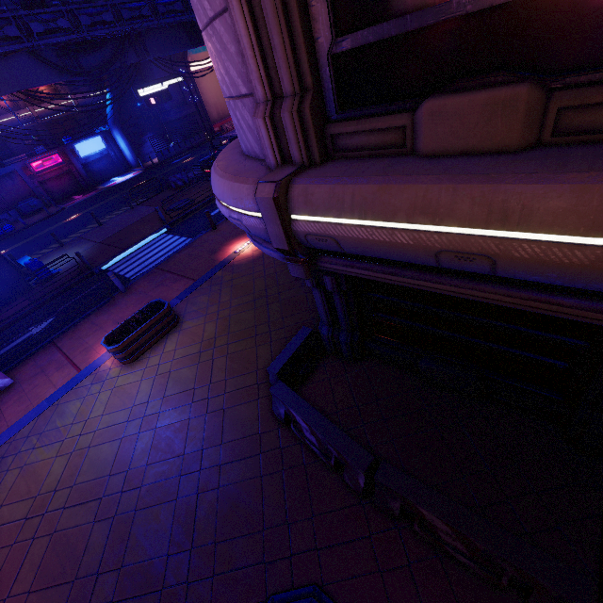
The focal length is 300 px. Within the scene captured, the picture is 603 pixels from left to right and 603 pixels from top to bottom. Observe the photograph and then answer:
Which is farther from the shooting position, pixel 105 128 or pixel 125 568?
pixel 105 128

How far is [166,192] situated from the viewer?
82.4 ft

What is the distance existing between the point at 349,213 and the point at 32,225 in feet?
124

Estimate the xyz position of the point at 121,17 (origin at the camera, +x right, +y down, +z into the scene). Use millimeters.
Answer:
(-10342, -16282, 17281)

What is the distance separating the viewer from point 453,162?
10.8 feet

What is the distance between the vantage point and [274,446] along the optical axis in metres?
6.31

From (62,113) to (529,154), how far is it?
52.8m

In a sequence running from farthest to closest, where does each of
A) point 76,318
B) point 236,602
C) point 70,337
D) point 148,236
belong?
point 148,236 > point 76,318 > point 70,337 > point 236,602

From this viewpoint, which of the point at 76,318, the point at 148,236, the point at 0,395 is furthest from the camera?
the point at 148,236

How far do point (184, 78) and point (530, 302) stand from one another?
33.4 metres

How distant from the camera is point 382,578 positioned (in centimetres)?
439

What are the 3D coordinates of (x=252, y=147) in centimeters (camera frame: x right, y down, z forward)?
(-91, -289, 565)

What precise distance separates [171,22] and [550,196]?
2656 centimetres

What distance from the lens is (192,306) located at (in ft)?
36.4

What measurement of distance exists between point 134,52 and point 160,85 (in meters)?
4.31

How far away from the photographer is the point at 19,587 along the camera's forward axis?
5.52 metres

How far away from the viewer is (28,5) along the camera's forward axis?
15805mm

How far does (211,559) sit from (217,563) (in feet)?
0.45

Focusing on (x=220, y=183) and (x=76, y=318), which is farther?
(x=76, y=318)

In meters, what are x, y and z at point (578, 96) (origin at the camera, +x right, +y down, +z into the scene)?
(2.50, -1.84, 2.71)

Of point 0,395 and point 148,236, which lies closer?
point 0,395

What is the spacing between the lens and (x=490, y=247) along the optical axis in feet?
9.91

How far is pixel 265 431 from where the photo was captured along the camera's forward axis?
260 inches
